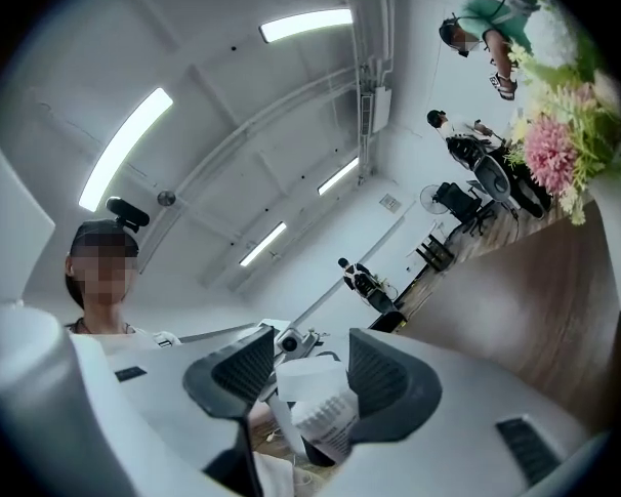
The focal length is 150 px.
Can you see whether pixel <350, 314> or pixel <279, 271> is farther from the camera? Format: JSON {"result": "pixel <279, 271>"}
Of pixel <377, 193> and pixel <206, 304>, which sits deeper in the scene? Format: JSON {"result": "pixel <377, 193>"}
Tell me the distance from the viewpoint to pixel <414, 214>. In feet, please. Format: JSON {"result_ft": 12}
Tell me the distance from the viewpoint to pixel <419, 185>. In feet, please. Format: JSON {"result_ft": 11}
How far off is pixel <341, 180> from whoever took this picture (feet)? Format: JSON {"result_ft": 12}
